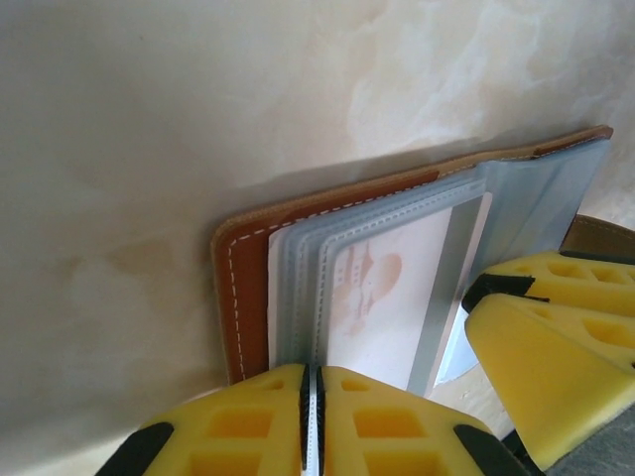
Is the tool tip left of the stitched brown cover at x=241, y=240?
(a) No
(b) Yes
a
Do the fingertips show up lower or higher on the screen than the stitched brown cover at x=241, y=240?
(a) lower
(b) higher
a
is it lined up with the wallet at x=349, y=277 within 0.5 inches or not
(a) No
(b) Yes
a
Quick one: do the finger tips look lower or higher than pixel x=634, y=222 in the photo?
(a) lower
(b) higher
a
